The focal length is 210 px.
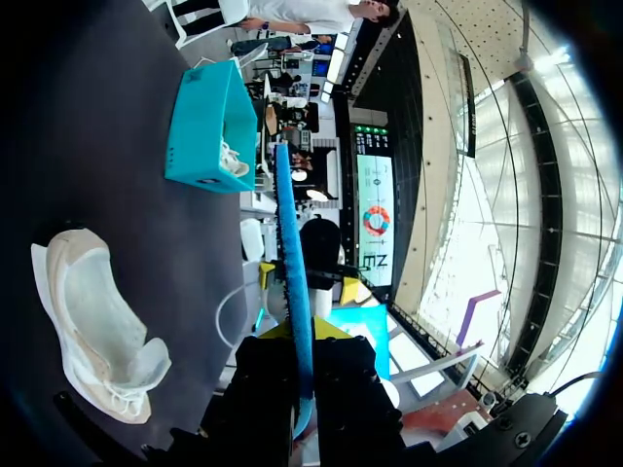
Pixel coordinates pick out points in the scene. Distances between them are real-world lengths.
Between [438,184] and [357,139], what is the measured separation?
320.4cm

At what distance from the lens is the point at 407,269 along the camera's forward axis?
5926 mm

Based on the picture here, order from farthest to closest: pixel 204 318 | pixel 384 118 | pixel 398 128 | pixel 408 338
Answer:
pixel 384 118
pixel 398 128
pixel 408 338
pixel 204 318

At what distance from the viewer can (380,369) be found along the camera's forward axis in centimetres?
146.8

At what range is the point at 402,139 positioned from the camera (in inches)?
226.01

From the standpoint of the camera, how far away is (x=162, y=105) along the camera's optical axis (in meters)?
0.284

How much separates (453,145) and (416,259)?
11.490 ft

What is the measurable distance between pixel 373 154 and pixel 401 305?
5231 millimetres

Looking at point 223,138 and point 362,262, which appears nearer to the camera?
point 223,138

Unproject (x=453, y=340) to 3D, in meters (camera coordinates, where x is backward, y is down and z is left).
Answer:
(-3.543, 2.399, -3.383)

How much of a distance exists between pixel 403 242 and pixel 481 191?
3091 millimetres

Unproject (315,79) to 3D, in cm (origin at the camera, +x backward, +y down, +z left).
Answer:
(-564.0, -557.4, -22.0)

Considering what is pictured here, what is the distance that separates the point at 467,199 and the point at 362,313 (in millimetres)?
4481

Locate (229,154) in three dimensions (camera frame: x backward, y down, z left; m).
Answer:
(-0.524, -0.241, 0.230)

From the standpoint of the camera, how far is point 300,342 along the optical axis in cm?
6.9

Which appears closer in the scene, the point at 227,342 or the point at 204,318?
the point at 204,318

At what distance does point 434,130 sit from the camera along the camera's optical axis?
4.419 m

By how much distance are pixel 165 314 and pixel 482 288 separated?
16.922ft

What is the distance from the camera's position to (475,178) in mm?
3682

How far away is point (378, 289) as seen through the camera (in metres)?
6.626

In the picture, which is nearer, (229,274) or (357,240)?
(229,274)

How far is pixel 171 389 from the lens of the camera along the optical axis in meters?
0.282

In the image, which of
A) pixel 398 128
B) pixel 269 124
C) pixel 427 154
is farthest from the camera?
pixel 398 128
